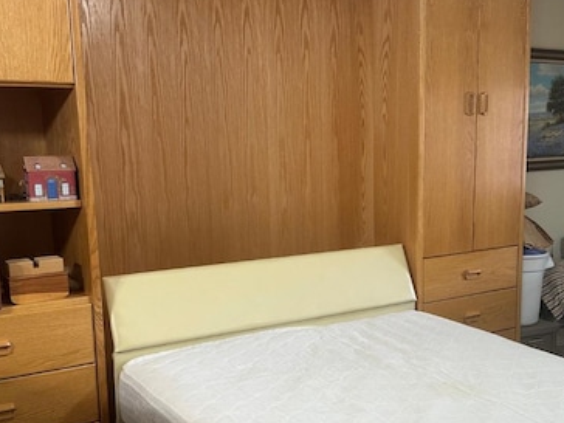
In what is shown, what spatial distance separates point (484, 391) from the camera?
1935 millimetres

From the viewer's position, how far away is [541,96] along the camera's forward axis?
4328 millimetres

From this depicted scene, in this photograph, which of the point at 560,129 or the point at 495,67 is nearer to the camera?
the point at 495,67

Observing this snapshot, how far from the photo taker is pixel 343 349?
94.8 inches

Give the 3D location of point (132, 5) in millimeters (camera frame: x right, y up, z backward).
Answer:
(-593, 818, -2873)

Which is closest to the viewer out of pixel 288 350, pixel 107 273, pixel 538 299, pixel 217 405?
pixel 217 405

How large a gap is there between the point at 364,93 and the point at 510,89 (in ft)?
2.33

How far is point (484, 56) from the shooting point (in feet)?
10.7

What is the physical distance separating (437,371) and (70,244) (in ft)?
4.77

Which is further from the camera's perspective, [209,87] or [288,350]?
[209,87]

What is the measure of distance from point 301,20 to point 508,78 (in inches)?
40.6

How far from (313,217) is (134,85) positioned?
1040mm

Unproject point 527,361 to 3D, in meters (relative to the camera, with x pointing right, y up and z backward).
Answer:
(0.79, -0.48, -2.16)

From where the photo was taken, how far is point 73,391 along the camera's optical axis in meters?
2.46

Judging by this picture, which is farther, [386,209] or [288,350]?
[386,209]

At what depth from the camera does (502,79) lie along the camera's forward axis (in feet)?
10.9

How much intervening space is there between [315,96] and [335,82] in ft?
0.42

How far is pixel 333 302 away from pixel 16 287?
1238 millimetres

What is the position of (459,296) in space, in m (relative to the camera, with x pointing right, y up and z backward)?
(0.86, -0.41, -3.29)

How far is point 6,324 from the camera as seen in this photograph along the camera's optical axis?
2344 millimetres

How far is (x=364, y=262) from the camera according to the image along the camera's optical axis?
306 centimetres

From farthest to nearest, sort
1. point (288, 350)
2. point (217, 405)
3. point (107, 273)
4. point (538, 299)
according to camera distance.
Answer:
point (538, 299) > point (107, 273) > point (288, 350) > point (217, 405)

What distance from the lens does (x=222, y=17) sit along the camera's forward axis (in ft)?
10.0
